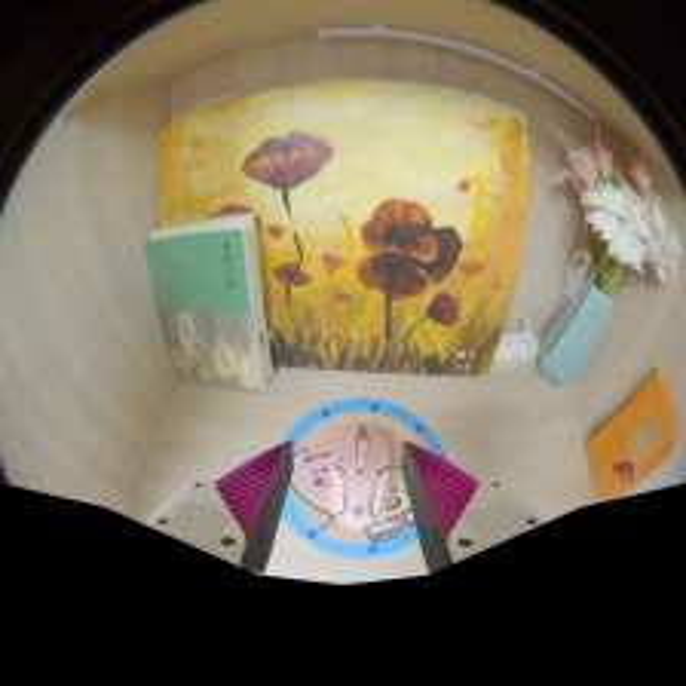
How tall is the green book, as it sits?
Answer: Approximately 0.232 m
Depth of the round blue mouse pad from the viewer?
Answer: Approximately 0.333 m
